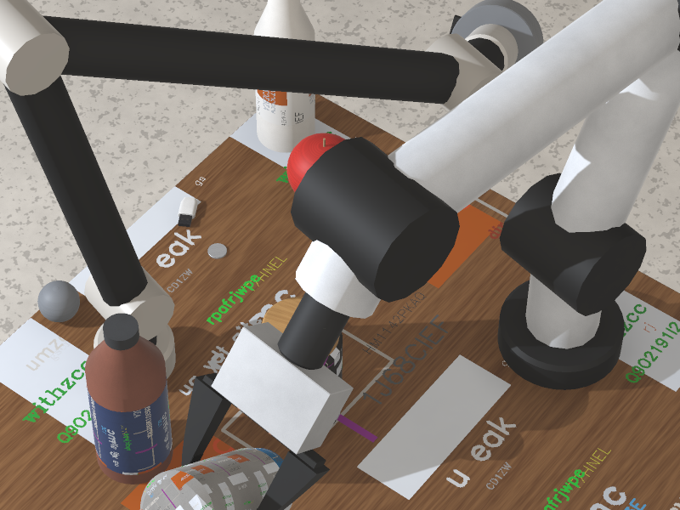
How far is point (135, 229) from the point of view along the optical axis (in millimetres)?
2127

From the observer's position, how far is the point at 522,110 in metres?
1.685

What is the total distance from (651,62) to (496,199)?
0.434 meters

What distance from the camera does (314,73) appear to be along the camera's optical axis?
1.763 meters

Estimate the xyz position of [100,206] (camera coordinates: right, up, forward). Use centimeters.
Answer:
(-20.0, 4.1, 179.8)

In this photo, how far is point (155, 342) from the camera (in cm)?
198.7

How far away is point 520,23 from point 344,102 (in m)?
1.237

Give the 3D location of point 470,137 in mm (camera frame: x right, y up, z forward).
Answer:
(101, 91, 1668)

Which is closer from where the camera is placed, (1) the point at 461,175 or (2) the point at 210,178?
(1) the point at 461,175

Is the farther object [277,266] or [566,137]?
[566,137]

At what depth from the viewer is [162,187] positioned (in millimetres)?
3078

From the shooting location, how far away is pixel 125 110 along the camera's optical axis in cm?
317.7

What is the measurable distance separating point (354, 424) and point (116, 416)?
0.790ft

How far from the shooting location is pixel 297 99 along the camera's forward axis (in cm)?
214.1

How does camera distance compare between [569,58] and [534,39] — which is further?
[534,39]

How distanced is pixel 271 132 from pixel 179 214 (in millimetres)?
131

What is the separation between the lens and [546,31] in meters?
3.293
